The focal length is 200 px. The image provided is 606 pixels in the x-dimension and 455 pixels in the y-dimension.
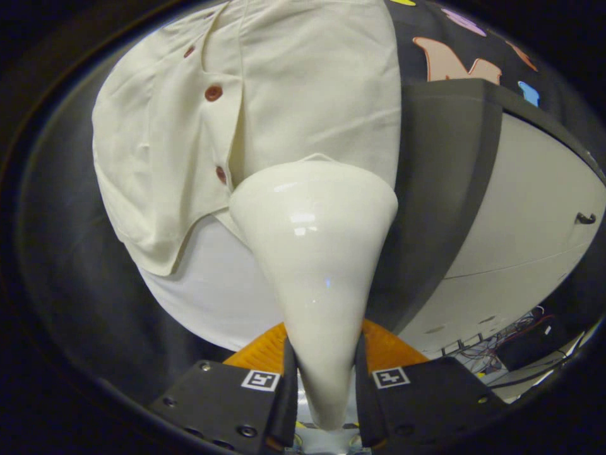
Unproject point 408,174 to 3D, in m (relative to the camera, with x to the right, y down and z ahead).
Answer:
(0.071, -0.043, 0.122)

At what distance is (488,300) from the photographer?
0.16 m

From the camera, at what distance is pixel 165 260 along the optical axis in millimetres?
185

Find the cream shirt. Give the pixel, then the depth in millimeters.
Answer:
(274, 107), 115 millimeters

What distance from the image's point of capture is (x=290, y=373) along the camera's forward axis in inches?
2.87

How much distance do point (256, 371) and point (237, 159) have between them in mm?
147

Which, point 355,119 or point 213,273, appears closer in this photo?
point 355,119

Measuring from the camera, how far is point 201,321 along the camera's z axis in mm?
216

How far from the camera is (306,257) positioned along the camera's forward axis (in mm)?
101

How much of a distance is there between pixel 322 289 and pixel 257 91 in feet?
0.49

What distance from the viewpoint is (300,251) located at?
0.335 feet

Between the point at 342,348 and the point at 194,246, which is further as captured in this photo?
the point at 194,246

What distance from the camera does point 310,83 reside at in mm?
104

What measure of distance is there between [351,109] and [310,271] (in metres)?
0.12

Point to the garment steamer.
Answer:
(315, 253)

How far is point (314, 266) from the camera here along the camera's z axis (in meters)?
0.10

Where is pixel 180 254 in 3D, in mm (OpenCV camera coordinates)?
(-129, 30, 181)

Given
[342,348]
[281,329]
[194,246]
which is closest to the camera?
[342,348]

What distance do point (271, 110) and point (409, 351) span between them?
19.1 cm
